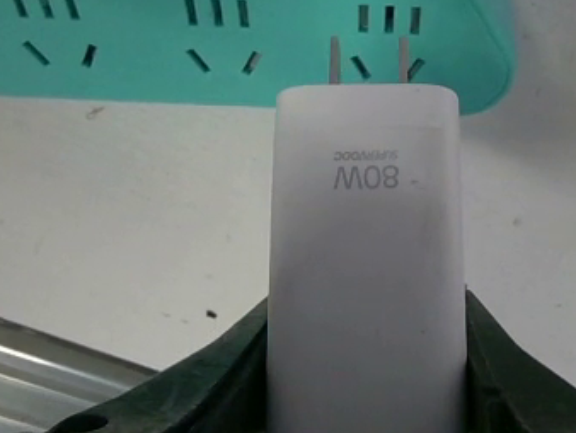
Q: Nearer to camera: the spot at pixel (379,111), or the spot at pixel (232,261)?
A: The spot at pixel (379,111) is in front.
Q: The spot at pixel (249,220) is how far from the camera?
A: Close to 245 millimetres.
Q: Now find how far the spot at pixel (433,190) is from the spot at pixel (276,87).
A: Straight line: 86 millimetres.
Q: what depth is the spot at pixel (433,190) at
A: Depth: 103 millimetres.
